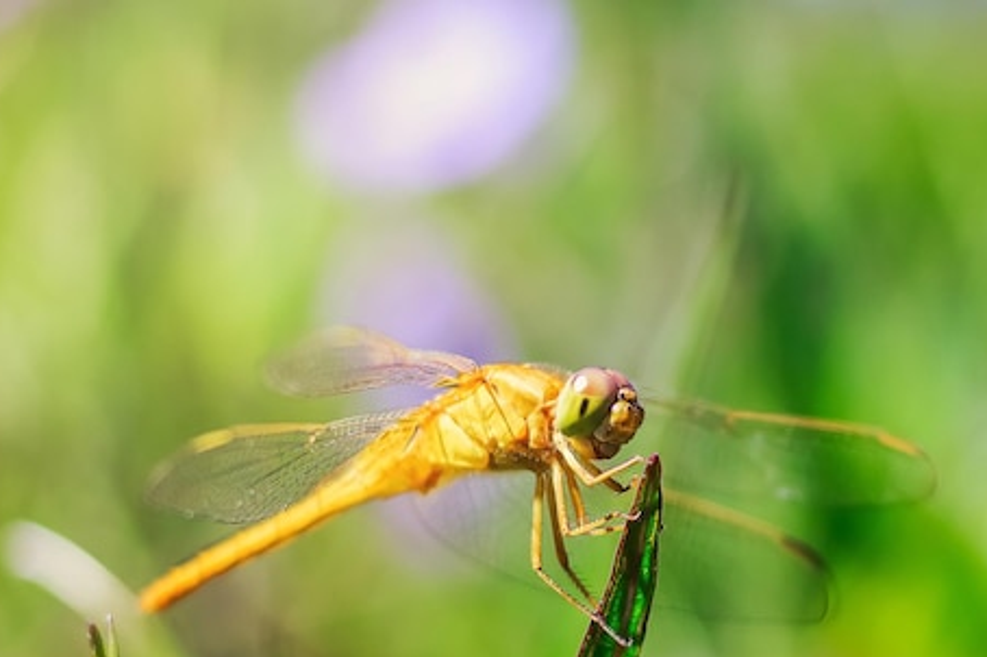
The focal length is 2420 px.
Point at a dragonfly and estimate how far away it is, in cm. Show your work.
Position in the image: (531, 444)
Endpoints: (172, 457), (929, 477)
Span in pixels = √((929 − 172)² + (477 − 457)²) = 757 px
Physical span ≈ 5.6 cm
Distance = focal length × physical span / span in pixels = 2420 × 5.6 / 757 = 17.9 cm
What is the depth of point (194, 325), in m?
0.250
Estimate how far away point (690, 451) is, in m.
0.192
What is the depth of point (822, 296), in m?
0.217
